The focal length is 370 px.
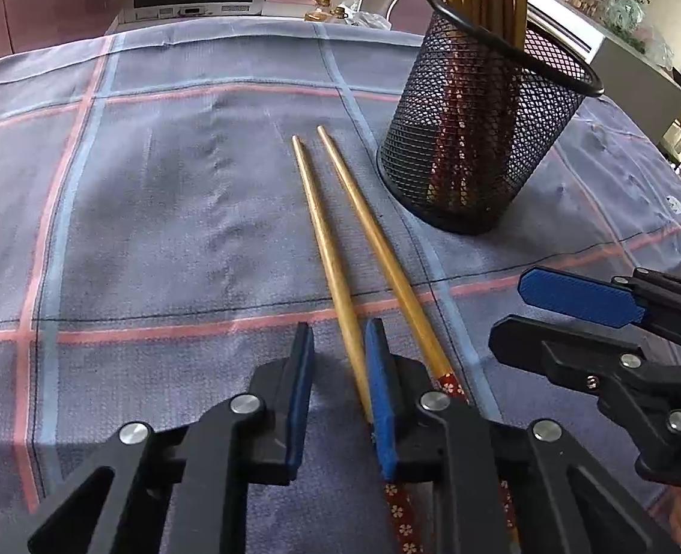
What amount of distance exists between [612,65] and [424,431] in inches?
31.71

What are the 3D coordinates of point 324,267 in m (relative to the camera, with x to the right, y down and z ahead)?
(-0.006, -0.004, 0.151)

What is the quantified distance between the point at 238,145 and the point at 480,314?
14.4 centimetres

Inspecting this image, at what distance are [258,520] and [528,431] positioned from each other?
82 mm

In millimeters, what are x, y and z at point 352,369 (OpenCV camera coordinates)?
(4, 33, 130)

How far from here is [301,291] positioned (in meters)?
0.14

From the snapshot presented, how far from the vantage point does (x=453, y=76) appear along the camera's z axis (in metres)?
0.13

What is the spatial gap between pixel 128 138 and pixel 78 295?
92 millimetres

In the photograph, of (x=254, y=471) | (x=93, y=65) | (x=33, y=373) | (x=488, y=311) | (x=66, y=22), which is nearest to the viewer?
(x=254, y=471)

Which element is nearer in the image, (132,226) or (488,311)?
(132,226)

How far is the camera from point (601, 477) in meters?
0.05

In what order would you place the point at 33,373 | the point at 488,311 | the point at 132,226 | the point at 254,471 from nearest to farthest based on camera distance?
the point at 254,471 → the point at 33,373 → the point at 132,226 → the point at 488,311

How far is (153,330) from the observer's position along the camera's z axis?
0.388 feet

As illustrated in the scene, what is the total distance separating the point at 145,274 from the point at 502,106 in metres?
0.15

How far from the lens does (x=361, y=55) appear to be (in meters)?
0.25

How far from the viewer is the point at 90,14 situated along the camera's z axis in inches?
42.50

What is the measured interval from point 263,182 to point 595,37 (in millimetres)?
711

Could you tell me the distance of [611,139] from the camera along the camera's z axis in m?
0.32

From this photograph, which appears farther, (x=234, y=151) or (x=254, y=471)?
(x=234, y=151)

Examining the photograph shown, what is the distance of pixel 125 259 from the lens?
128 mm

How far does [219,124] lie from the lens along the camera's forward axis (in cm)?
18.0

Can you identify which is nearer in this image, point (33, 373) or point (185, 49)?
point (33, 373)

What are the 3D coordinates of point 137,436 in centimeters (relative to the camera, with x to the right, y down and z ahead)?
(-4.4, 3.6, 6.7)
